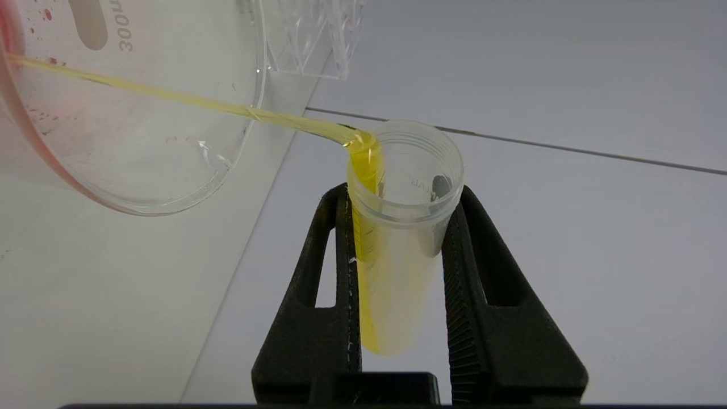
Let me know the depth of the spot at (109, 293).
Close to 0.213 metres.
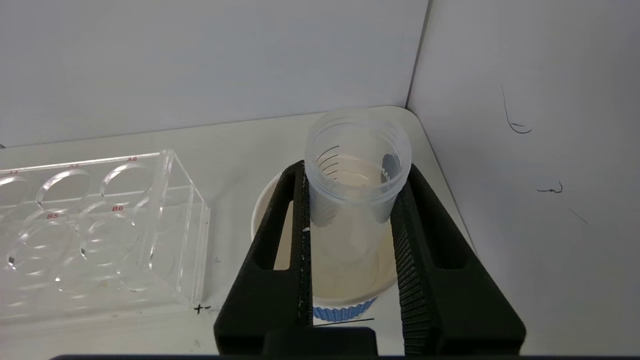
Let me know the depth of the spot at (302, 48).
Close to 0.271 metres.
